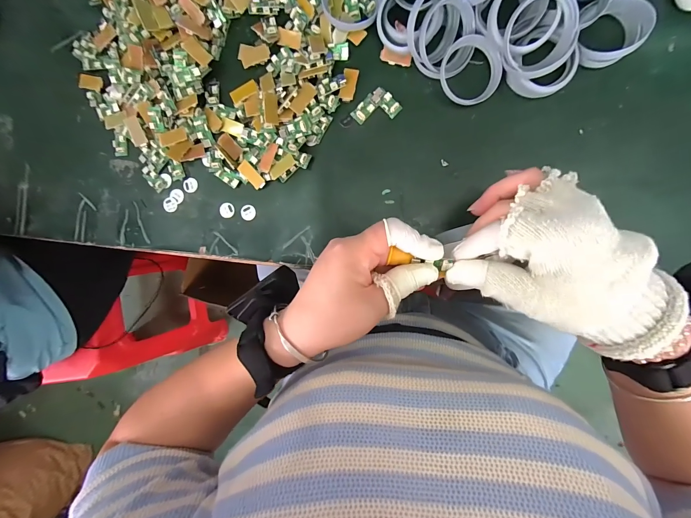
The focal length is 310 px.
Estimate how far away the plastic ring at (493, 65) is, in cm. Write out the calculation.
Edge pixels: (470, 34), (470, 105)
Physical span ≈ 7.1 cm
Span in the image = 105 - 34 = 71 px
Depth = focal length * physical span / span in the image = 310 * 7.1 / 71 = 31.0 cm
